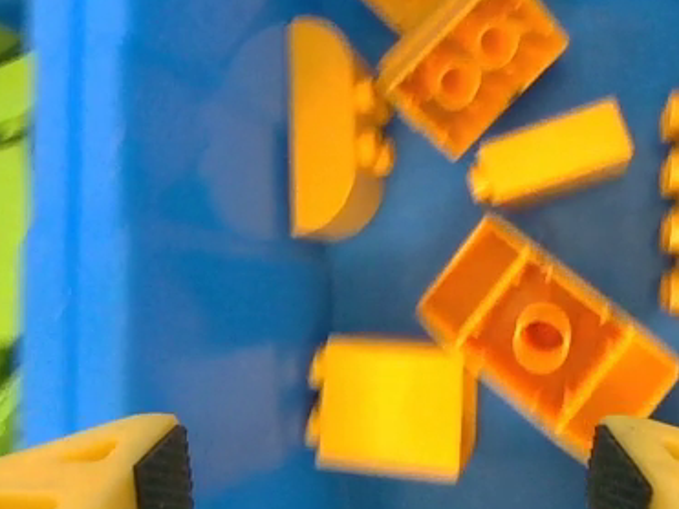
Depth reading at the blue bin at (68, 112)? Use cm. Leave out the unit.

13.8

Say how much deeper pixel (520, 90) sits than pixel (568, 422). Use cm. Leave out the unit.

3.2

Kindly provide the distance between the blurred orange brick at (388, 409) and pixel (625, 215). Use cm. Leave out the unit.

8.9

